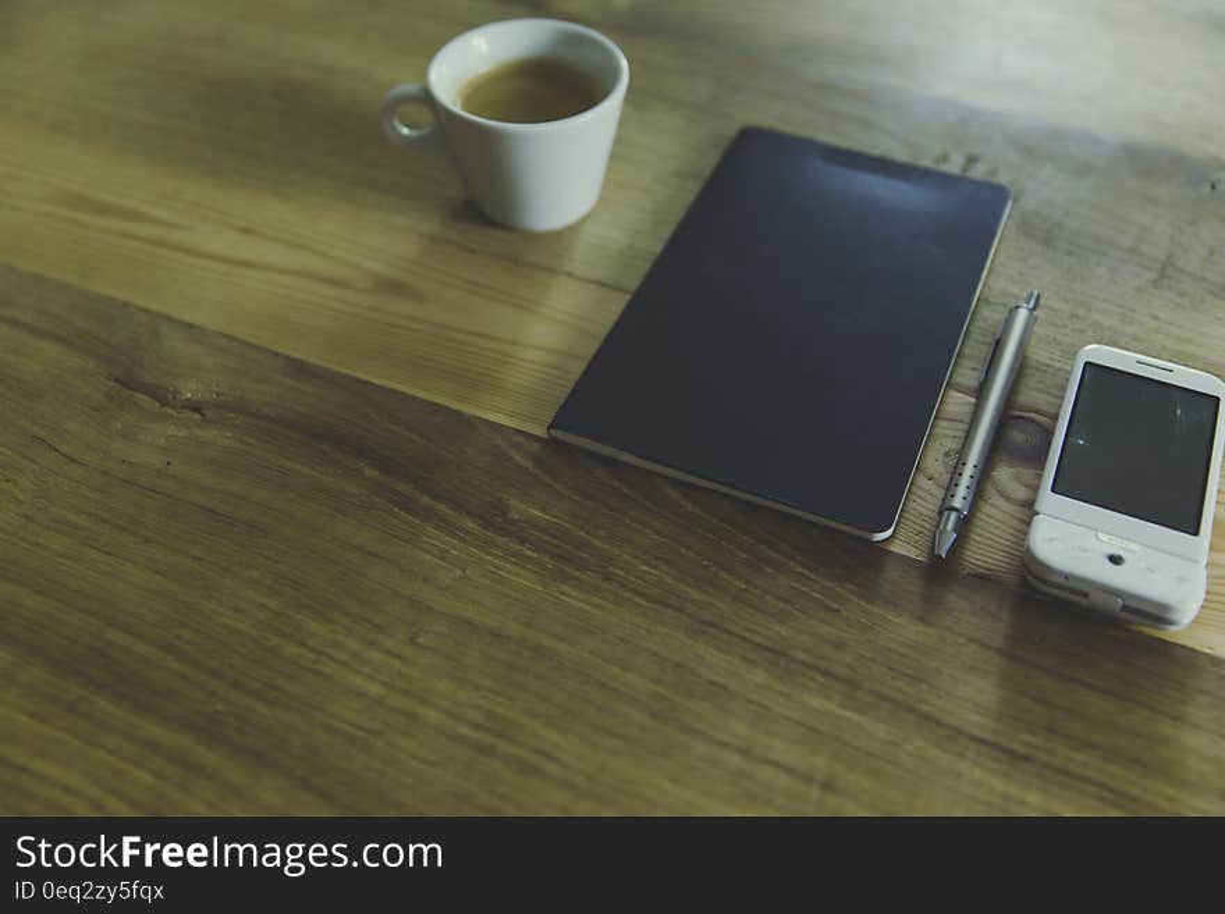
Estimate the white coffee cup's real width, not how big it looks in the image.
Something like 3.1 inches.

Does a 1.2 inches opening suffice to grasp the phone screen across its width?
no

Looking at the picture, what's the actual width of the silver pen?
Roughly 0.4 inches.

